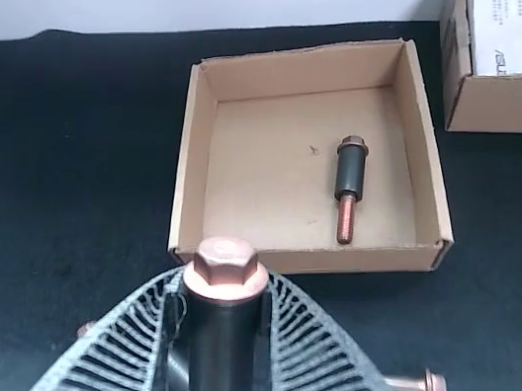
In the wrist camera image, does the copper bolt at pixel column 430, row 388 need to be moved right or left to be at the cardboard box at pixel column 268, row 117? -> left
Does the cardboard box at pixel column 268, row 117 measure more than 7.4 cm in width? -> yep
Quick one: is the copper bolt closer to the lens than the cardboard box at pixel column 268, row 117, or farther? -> closer
